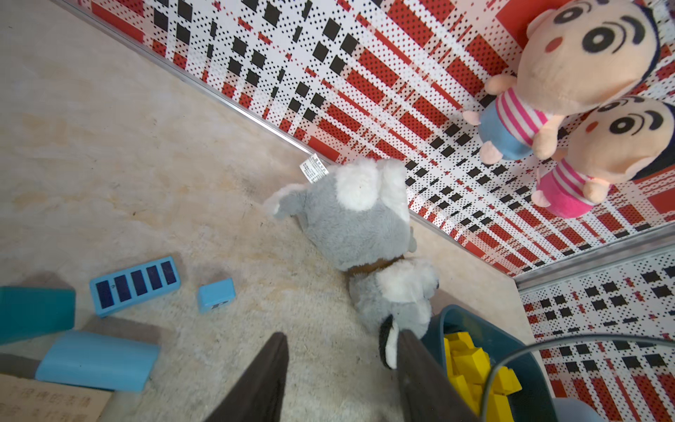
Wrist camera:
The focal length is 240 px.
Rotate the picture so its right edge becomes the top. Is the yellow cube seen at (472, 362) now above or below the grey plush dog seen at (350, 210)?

above

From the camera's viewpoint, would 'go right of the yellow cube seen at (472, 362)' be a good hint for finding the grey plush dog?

no

